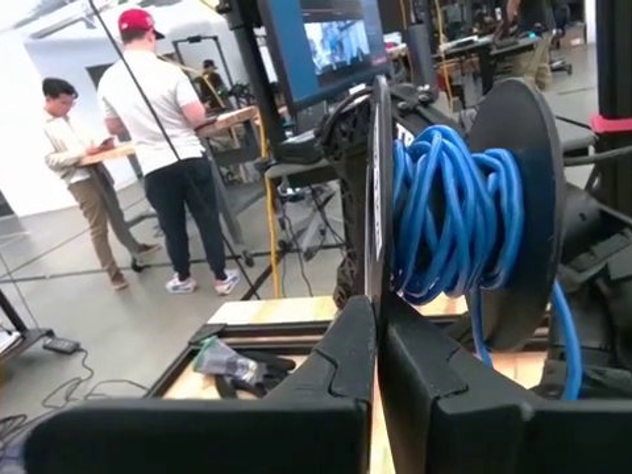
Q: the depth at the spot at [12, 368]?
(a) 2.65 m
(b) 5.18 m
(c) 1.36 m
A: a
Q: How far from the camera would you say the spot at [465, 329] is?
(a) 0.95 m
(b) 0.62 m
A: b
Q: Which is farther out, the spot at [246, 138] or the spot at [599, 227]?
(a) the spot at [599, 227]
(b) the spot at [246, 138]
A: b
